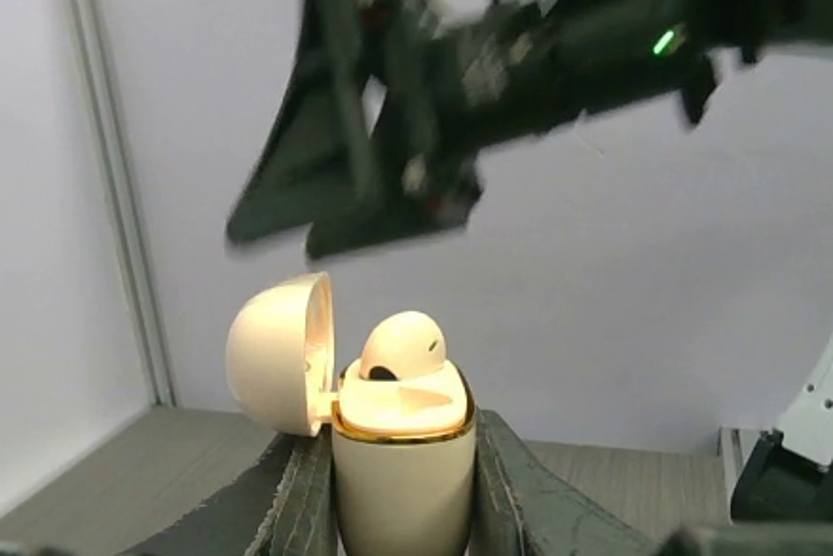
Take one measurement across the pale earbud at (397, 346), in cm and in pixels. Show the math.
Actual span ≈ 1.5 cm
Endpoints: (365, 346), (444, 346)
Span in pixels = 444 - 365 = 79 px
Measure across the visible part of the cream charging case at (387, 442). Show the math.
Actual span ≈ 5.0 cm
Endpoints: (277, 287), (464, 550)
Span in pixels = √((464 - 277)² + (550 - 287)²) = 323 px
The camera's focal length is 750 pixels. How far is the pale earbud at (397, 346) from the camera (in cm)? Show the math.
Depth = focal length · actual span / span in pixels = 750 · 1.5 / 79 = 14.2 cm
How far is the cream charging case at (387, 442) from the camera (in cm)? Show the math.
Depth = focal length · actual span / span in pixels = 750 · 5.0 / 323 = 11.6 cm
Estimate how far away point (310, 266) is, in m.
0.90
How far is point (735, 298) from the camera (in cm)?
76.2
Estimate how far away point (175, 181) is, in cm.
91.6
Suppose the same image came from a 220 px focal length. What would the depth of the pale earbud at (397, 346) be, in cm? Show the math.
Depth = focal length · actual span / span in pixels = 220 · 1.5 / 79 = 4.2 cm
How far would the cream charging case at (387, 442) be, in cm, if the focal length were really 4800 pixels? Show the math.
Depth = focal length · actual span / span in pixels = 4800 · 5.0 / 323 = 74.3 cm
